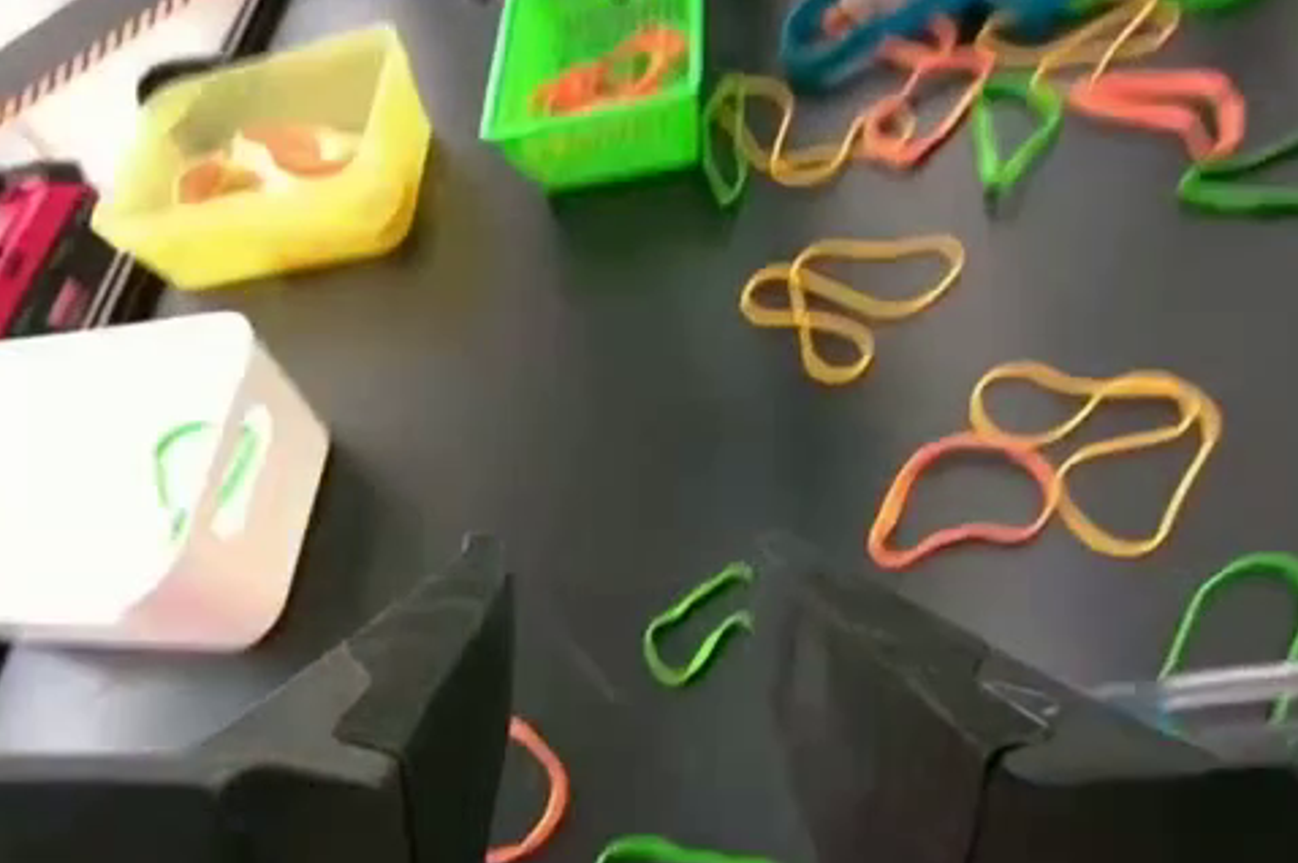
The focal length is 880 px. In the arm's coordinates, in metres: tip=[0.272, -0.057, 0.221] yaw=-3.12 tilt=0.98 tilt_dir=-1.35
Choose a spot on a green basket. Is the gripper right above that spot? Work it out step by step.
Green basket: pixel (631, 139)
Where the gripper would land: (790, 848)
Error right in the picture: about -0.027 m
Error up in the picture: about 0.322 m
Picture right, in the arm's axes = (cos(yaw), sin(yaw)) = (cos(-3.12), sin(-3.12)) = (-1.000, -0.022)
Picture up, in the arm's axes = (-sin(yaw), cos(yaw)) = (0.022, -1.000)
Move = error right * picture right + error up * picture up = -0.027 * (-1.000, -0.022) + 0.322 * (0.022, -1.000) = (0.034, -0.321) m
New position = tip + move = (0.272, -0.057) + (0.034, -0.321) = (0.306, -0.378) m
Length of the move = sqrt(0.034^2 + (-0.321)^2) = 0.323 m
Lined up (within 0.02 m)? 0.323 >= 0.02, so no
